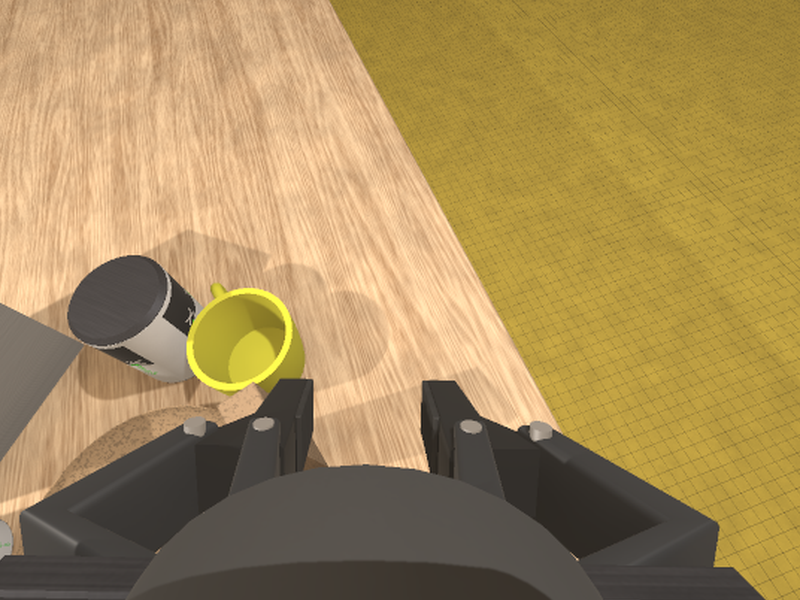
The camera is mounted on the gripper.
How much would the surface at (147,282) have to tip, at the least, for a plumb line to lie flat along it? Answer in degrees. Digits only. 90
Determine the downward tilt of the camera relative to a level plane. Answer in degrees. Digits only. 65
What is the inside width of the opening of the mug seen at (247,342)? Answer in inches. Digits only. 2.9
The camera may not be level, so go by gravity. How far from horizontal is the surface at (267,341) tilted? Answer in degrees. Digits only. 0
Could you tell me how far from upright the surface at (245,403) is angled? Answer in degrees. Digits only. 90
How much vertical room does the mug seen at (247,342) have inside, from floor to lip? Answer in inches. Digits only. 2.6
